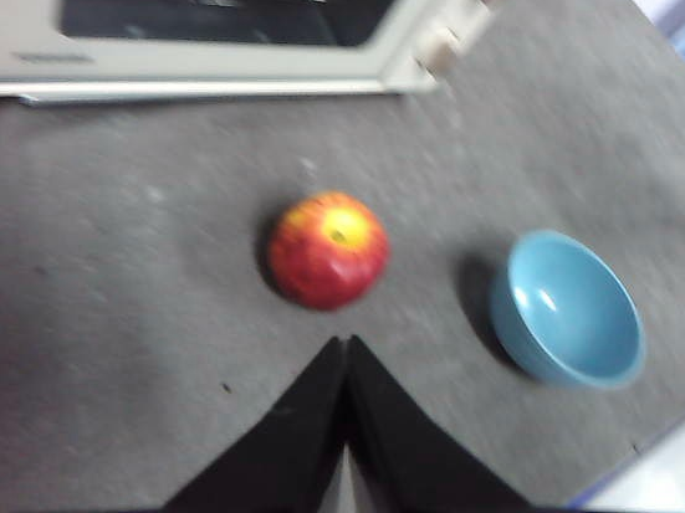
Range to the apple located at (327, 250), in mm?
350 millimeters

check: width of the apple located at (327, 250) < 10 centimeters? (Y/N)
Y

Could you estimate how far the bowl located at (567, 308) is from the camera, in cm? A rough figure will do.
47 centimeters

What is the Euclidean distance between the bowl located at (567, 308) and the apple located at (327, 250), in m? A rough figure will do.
0.24 meters

